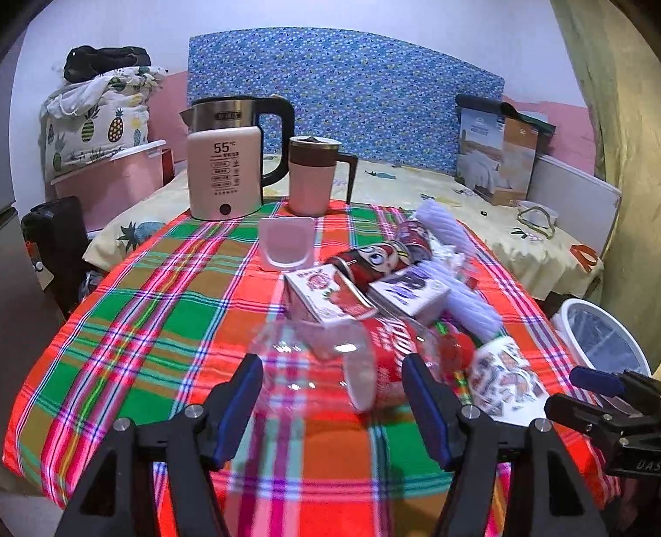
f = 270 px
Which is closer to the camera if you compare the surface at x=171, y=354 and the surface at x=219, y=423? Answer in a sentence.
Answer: The nearer one is the surface at x=219, y=423.
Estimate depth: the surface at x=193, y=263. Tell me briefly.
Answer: Looks like 29.3 centimeters.
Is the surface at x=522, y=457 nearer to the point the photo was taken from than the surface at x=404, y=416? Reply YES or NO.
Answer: YES
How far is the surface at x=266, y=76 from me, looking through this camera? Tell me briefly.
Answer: Estimated at 113.3 centimeters.
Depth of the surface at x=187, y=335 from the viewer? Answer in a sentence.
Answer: Its depth is about 19.9 centimeters.
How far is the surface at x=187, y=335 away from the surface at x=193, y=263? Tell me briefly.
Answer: About 12.1 centimeters.
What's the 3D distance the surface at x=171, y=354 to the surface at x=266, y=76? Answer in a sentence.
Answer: The distance is about 147.5 centimeters.
